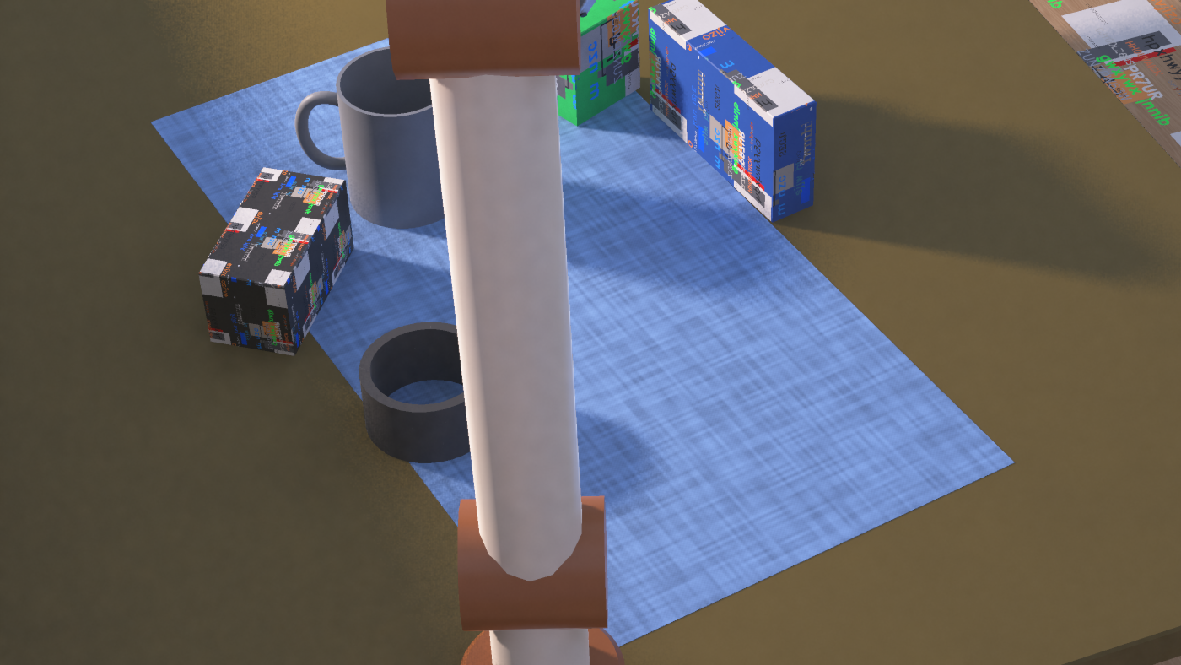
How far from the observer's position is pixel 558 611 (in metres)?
1.456

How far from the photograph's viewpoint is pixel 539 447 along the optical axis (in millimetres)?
1361

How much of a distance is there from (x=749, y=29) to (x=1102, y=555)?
631mm

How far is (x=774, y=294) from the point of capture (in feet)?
6.069

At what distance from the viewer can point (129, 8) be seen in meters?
2.154

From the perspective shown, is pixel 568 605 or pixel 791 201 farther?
pixel 791 201

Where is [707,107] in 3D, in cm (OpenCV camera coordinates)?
(8.9, -17.1, 193.2)

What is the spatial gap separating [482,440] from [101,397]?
0.514 meters

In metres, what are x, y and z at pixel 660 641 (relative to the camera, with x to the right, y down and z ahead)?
(0.044, 0.195, 1.606)

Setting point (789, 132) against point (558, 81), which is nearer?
point (789, 132)

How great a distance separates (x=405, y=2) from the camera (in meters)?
1.122

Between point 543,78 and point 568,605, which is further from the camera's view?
point 568,605

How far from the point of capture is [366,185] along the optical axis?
6.245 feet

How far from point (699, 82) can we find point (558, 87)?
5.09 inches

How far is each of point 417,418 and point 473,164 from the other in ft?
1.718

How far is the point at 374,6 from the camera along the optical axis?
2.143 metres

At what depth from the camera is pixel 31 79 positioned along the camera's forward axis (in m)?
2.081
